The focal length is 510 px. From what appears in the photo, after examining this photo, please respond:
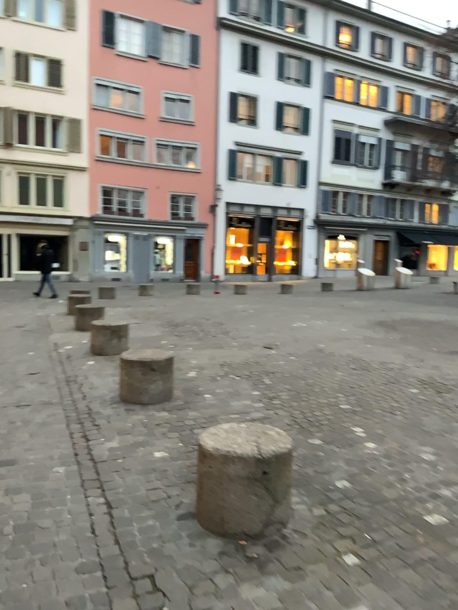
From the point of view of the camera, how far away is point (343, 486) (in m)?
2.91

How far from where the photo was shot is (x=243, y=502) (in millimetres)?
2355

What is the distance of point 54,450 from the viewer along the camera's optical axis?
328 cm

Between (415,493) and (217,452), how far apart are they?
4.01ft

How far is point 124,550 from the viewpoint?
2271 millimetres

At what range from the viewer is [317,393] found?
466 cm

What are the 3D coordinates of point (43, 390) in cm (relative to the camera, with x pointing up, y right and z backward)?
(-81, -161, -443)

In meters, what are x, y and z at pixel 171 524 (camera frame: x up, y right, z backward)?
(-1.10, -0.27, -2.47)

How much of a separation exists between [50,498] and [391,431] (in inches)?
95.7

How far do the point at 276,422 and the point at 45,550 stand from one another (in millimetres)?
2123

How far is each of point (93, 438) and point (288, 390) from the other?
1898mm

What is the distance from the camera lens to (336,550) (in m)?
2.30

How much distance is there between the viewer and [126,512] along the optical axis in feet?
8.45

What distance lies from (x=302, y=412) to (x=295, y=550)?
194 centimetres

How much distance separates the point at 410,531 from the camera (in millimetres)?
2469

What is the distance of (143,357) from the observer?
446 cm

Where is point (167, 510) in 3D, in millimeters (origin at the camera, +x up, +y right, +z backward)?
(-1084, -312, -2607)
